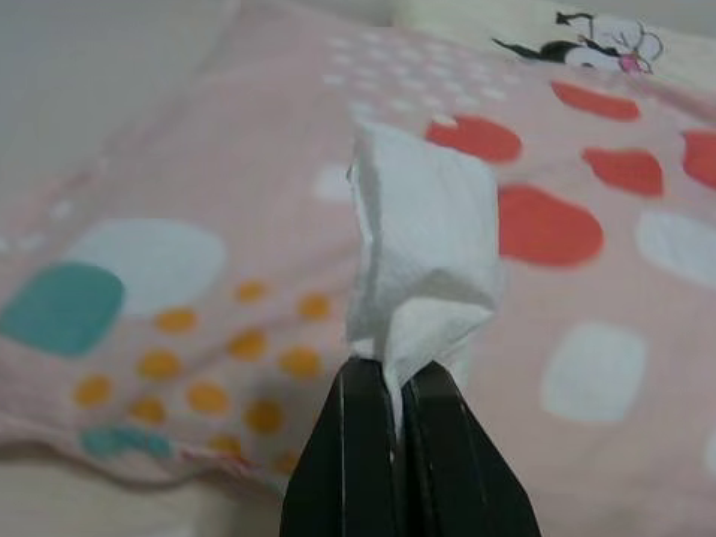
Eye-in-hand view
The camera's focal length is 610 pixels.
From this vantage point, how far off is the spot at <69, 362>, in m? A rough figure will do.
0.24 meters
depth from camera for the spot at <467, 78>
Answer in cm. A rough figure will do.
38 centimeters
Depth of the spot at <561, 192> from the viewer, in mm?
288 millimeters
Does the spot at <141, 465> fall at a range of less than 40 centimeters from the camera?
yes
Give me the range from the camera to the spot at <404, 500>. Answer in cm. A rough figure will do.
8 centimeters
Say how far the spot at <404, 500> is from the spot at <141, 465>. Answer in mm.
209 millimeters
